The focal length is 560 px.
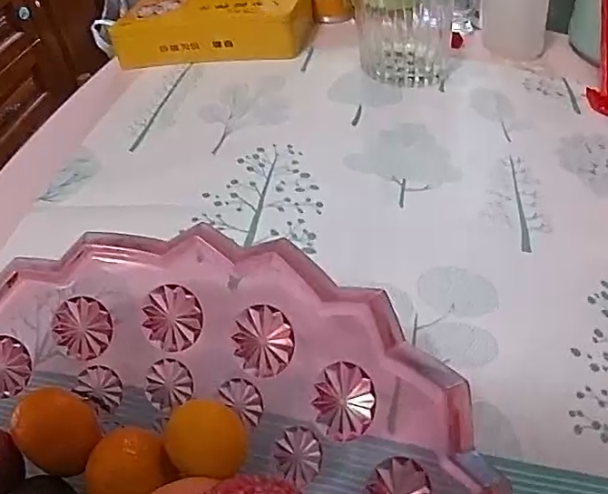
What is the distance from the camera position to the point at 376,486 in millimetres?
177

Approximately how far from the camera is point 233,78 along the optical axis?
48.1cm

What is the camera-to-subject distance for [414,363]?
179 millimetres

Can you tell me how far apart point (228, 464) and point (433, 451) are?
77mm

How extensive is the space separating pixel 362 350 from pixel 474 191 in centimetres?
19.1

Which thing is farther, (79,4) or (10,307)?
(79,4)

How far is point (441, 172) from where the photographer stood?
1.186 feet

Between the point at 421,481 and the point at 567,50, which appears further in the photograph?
the point at 567,50

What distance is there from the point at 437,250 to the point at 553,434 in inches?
4.81

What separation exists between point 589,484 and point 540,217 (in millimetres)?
171

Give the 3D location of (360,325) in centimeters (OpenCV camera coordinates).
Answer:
(2.0, 2.8, 19.5)

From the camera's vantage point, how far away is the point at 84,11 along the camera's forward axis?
60.57 inches

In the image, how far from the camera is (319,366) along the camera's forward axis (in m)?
0.206

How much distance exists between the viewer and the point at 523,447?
0.223m

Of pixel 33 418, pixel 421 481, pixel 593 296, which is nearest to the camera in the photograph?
pixel 421 481

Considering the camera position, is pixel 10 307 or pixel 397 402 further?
pixel 10 307

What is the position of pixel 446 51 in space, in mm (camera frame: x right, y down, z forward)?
(119, -172, 442)

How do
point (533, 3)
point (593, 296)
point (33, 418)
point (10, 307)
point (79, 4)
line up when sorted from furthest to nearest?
point (79, 4)
point (533, 3)
point (593, 296)
point (10, 307)
point (33, 418)

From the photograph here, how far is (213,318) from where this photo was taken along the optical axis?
8.99 inches

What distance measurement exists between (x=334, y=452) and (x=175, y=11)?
46.3cm

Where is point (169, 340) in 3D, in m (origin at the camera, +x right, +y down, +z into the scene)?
(-0.058, 0.039, 0.232)

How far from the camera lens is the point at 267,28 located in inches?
18.91

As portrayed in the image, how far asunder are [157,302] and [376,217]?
15.0cm
